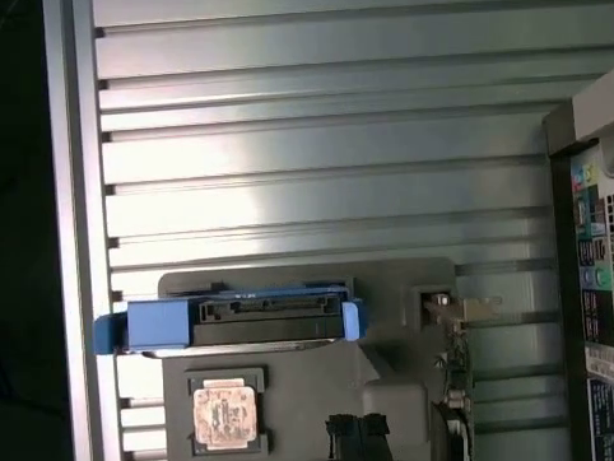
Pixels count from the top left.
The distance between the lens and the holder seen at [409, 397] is 8.7in.
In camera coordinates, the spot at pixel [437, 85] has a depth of 15.0in.
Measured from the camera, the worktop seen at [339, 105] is 15.0in away.
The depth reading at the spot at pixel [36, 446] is 46.7in.
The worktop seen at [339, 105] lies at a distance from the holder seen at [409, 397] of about 9.2in.
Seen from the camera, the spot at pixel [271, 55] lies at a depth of 15.2in.
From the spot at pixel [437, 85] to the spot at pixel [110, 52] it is 9.7in.
